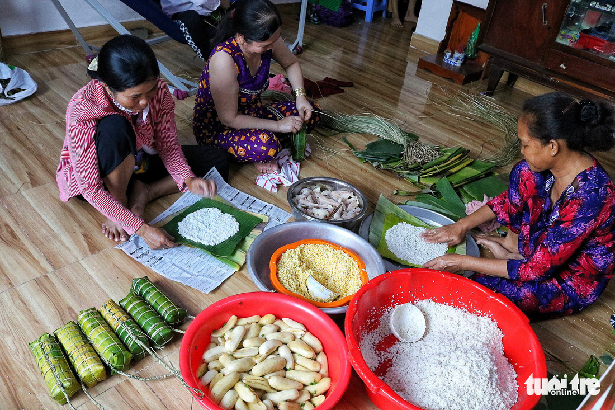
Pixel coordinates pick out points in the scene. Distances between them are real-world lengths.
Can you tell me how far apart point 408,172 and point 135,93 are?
1578 millimetres

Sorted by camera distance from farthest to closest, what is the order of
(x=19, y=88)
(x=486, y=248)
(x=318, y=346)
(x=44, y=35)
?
(x=44, y=35)
(x=19, y=88)
(x=486, y=248)
(x=318, y=346)

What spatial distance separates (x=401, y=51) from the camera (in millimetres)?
4707

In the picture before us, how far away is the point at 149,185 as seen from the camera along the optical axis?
2.20m

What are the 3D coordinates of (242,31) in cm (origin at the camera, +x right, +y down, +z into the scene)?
(-31, -83, 214)

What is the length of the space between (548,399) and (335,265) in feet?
2.75

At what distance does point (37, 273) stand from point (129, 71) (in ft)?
2.93

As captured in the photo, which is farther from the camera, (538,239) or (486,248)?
(486,248)

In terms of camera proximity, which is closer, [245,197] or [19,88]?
[245,197]

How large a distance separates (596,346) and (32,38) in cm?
422

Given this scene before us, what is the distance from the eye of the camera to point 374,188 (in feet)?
8.36

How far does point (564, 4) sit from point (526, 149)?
2.39 metres

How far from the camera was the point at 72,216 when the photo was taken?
2088 mm

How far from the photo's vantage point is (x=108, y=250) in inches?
76.2

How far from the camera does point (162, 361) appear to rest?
142cm

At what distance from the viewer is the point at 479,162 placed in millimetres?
2752

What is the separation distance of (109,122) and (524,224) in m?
1.77

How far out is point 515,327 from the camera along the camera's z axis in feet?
4.83

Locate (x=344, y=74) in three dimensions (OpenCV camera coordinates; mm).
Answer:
(326, -1165, 3994)

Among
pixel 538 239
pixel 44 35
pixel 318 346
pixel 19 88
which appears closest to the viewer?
pixel 318 346

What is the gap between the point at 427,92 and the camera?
3.84 meters

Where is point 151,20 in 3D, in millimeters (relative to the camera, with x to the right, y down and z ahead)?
(-1045, -1234, 3010)
